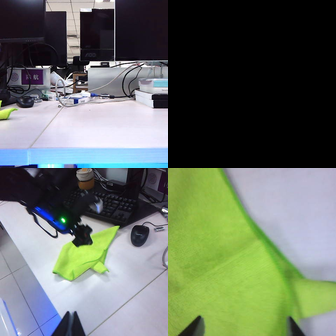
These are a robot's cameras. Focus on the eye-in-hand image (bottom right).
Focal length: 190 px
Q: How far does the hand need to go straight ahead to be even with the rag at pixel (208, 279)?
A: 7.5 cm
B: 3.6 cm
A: A: 7.5 cm
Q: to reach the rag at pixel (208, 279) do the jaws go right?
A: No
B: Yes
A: A: No
